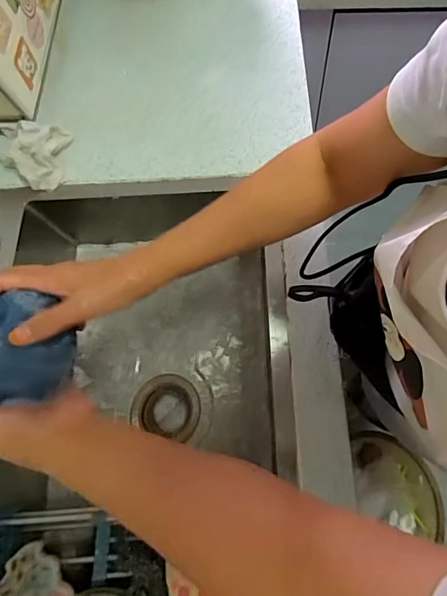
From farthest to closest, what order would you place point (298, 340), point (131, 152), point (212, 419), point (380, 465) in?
point (380, 465), point (212, 419), point (131, 152), point (298, 340)

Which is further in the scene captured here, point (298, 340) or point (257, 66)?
point (257, 66)

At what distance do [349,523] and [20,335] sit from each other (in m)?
0.282

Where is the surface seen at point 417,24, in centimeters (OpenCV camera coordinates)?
(43.0, -61.2, 81.0)

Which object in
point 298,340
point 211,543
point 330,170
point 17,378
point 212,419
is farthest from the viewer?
point 212,419

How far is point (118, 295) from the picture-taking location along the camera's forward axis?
40.5 centimetres

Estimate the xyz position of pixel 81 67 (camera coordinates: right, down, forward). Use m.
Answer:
(-0.243, -0.399, 0.725)

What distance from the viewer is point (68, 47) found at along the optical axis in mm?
739

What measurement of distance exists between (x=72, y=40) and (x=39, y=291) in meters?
0.567

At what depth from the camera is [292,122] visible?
663mm

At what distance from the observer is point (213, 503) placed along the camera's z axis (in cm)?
33.4

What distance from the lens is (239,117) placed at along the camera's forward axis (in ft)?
2.211

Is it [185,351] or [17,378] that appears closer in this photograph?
[17,378]

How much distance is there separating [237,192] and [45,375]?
0.227m

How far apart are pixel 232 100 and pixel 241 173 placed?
0.144m

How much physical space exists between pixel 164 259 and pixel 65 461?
0.169 metres

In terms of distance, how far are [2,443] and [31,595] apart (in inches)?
13.00

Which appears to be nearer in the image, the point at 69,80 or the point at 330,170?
the point at 330,170

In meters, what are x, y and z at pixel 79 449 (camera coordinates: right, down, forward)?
(-0.103, 0.106, 0.383)

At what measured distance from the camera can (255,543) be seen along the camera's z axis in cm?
31.0

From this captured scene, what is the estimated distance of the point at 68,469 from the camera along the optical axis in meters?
0.382

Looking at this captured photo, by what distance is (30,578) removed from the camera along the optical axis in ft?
2.072

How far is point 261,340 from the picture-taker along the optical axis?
79.9 centimetres
